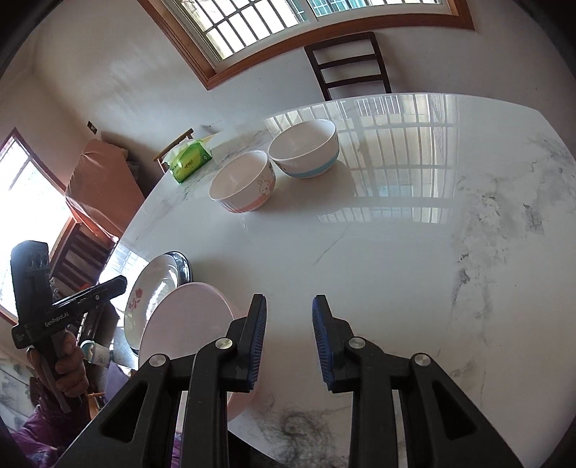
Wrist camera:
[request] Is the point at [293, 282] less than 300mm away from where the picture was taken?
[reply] yes
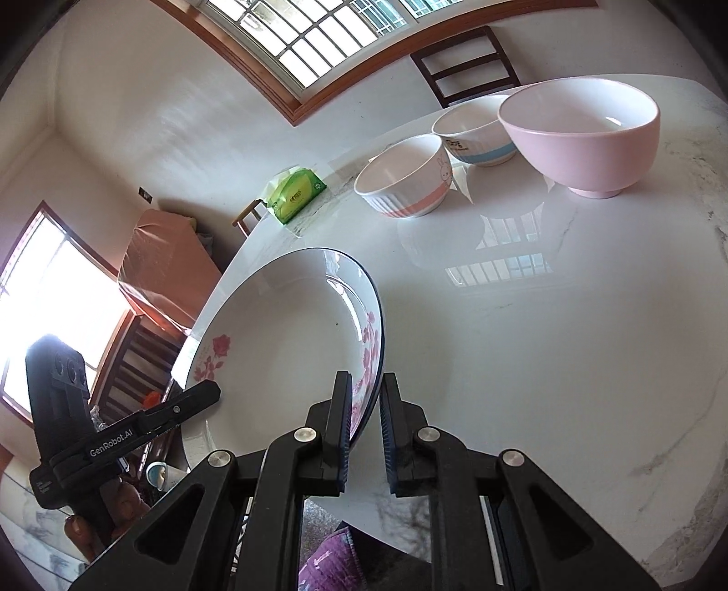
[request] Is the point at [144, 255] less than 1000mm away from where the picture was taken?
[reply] no
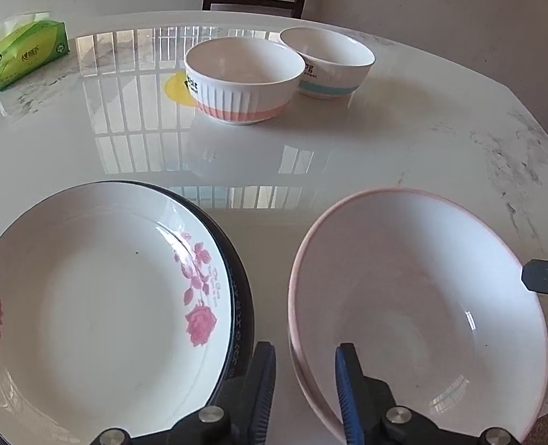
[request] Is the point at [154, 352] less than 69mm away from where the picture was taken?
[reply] no
